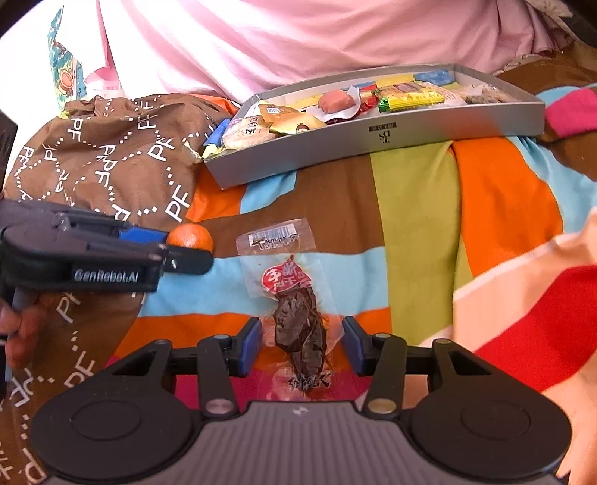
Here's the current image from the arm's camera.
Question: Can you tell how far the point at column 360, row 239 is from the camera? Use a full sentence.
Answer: Relative to the camera, the point at column 360, row 239 sits at a depth of 18.4 cm.

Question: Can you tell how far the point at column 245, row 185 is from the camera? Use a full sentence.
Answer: Relative to the camera, the point at column 245, row 185 sits at a depth of 28.0 cm.

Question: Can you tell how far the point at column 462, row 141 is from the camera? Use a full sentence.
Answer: Relative to the camera, the point at column 462, row 141 sits at a depth of 19.7 cm.

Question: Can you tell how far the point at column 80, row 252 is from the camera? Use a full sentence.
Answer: Relative to the camera, the point at column 80, row 252 sits at a depth of 9.1 cm.

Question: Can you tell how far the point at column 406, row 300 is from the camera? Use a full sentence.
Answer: Relative to the camera, the point at column 406, row 300 sits at a depth of 15.9 cm.

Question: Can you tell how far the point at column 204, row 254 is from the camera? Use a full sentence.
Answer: Relative to the camera, the point at column 204, row 254 sits at a depth of 18.4 cm.

